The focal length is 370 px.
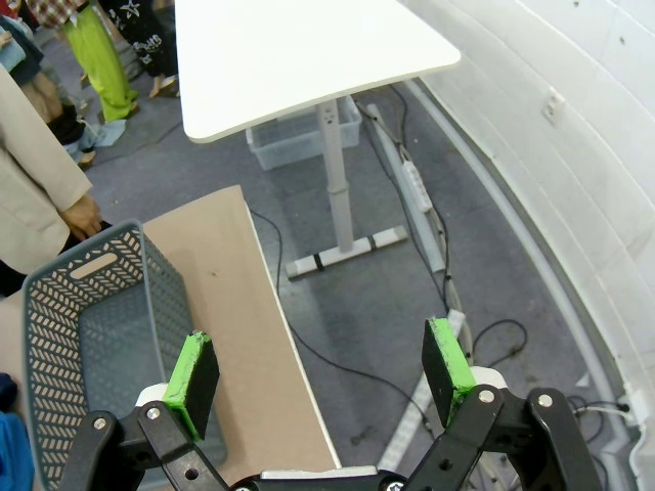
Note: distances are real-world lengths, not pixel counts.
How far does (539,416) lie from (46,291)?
583 millimetres

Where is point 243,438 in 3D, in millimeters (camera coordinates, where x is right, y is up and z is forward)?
(-107, -229, 401)

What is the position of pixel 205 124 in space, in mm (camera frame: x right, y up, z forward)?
(-253, 251, 688)

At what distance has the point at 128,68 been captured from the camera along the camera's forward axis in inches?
87.63

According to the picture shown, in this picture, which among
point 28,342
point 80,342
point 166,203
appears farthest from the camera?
point 166,203

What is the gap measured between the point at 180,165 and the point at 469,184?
4.862 feet

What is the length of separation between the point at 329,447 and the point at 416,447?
89.5 cm

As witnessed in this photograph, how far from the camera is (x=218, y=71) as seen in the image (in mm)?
803

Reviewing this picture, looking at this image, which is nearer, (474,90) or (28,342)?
(28,342)

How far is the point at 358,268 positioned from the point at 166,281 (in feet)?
3.50

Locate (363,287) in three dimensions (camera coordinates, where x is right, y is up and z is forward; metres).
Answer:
(0.124, -0.148, 1.415)

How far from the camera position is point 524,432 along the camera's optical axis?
0.271 ft

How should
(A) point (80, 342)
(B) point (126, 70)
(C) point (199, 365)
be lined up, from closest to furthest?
1. (C) point (199, 365)
2. (A) point (80, 342)
3. (B) point (126, 70)

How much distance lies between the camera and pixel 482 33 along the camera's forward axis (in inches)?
43.08

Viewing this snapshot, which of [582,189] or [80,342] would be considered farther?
[582,189]

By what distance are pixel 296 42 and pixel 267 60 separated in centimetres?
10.4

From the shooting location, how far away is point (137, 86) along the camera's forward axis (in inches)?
90.33

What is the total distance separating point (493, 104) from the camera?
4.022 ft

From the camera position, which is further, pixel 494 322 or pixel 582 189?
pixel 494 322

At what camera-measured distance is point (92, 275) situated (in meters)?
0.47

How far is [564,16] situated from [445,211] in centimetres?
97.1

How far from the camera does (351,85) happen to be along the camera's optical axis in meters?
0.71

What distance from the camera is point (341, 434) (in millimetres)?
1149
